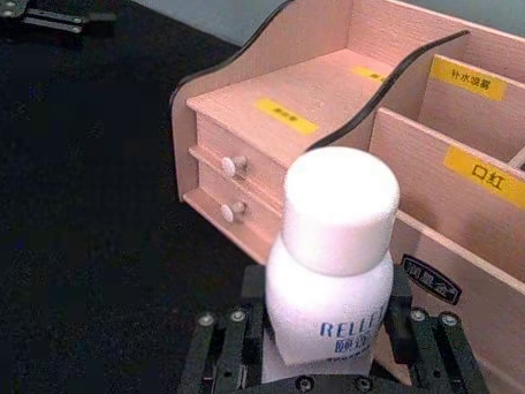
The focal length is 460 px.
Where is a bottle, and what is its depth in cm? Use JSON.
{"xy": [331, 265], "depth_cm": 12.3}
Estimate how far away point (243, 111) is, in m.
0.30
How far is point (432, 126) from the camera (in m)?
0.32
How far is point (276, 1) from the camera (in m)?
0.55
